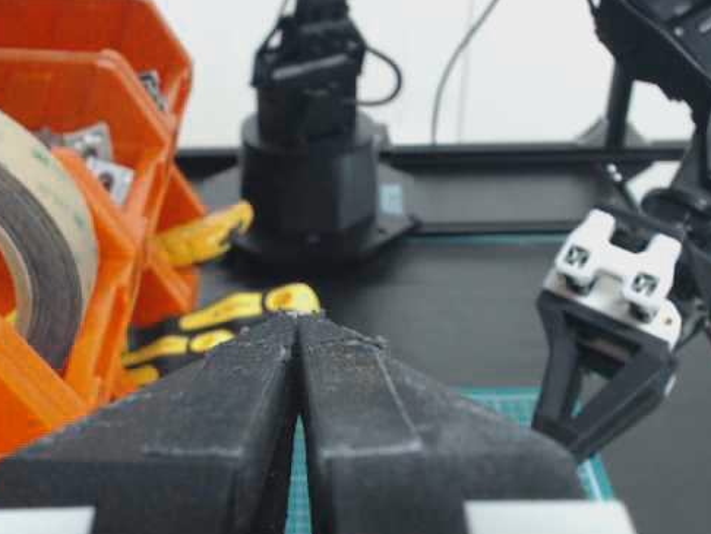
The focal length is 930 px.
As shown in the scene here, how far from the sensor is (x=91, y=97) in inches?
21.28

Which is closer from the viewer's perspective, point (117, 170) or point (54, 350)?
point (54, 350)

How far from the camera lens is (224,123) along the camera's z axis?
4.836 feet

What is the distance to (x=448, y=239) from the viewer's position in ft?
2.661

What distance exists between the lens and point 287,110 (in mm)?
718

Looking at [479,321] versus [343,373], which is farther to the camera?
[479,321]

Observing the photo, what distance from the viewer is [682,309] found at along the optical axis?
421mm

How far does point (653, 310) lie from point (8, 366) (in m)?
0.253

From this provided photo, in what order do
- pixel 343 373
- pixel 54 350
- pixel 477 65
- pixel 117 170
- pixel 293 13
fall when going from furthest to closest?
pixel 477 65 → pixel 293 13 → pixel 117 170 → pixel 54 350 → pixel 343 373

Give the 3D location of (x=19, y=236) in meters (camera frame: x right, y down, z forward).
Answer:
(-0.134, -0.012, 0.367)

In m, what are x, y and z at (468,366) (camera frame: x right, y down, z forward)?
(0.079, 0.070, 0.656)

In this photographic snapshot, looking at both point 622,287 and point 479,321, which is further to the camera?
point 479,321

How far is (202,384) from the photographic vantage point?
0.270 feet

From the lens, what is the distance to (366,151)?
2.483 feet

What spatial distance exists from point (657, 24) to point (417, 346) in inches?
11.62

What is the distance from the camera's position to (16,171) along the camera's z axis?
35.7cm

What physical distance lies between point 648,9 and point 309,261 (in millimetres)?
361

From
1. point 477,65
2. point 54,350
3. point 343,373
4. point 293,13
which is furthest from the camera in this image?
point 477,65

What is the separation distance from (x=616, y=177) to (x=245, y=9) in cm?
68.0

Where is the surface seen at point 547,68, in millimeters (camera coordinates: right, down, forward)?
(299, -310, 1473)

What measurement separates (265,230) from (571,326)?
0.399 metres

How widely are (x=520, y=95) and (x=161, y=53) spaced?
35.96 inches

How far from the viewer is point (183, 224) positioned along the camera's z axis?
61.5cm
